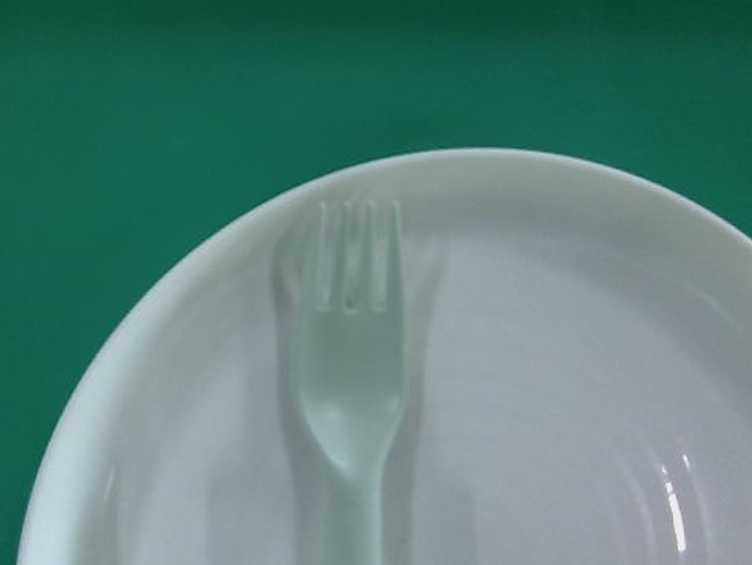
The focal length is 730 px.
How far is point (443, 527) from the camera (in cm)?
15.9
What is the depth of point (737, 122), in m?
0.170
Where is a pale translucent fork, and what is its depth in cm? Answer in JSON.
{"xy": [347, 363], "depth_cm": 16.0}
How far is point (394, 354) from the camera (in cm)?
16.0
